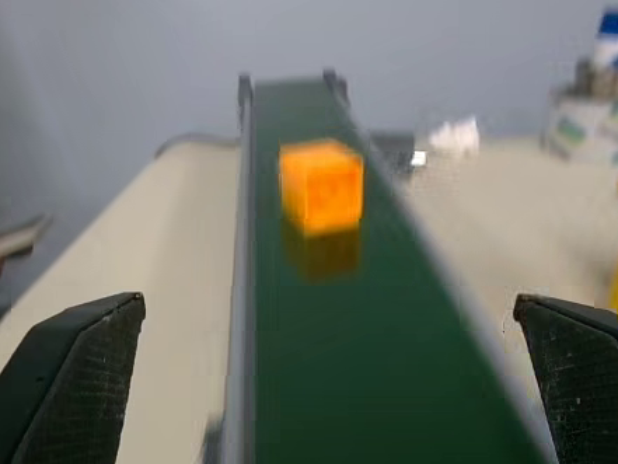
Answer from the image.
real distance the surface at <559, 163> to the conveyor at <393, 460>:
19 in
